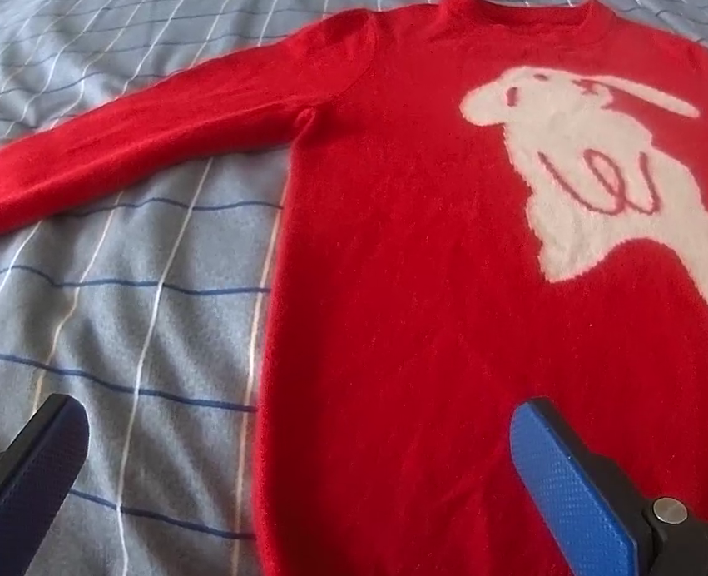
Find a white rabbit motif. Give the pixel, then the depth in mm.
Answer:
(594,220), 230 mm

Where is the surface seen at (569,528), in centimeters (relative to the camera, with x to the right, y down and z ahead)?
(4.2, 4.6, 8.4)

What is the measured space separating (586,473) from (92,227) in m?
0.259

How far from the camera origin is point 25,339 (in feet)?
0.664

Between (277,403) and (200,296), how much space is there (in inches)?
2.62

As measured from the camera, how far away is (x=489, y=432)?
180 mm

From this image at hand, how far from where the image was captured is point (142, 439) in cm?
18.7

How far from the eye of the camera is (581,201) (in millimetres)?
237

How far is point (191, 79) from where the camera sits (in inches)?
12.87

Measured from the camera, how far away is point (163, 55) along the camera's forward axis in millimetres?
370

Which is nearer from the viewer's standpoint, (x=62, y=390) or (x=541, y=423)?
(x=541, y=423)

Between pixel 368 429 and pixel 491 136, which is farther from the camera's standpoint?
pixel 491 136

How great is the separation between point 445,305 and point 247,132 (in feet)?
0.499

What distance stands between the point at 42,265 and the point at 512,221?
236 millimetres

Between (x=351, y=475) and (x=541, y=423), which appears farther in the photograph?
(x=351, y=475)

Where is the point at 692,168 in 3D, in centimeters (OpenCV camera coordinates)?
(20.4, -6.6, 25.2)

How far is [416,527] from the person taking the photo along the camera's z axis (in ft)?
0.560

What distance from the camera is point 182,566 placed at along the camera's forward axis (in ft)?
0.558
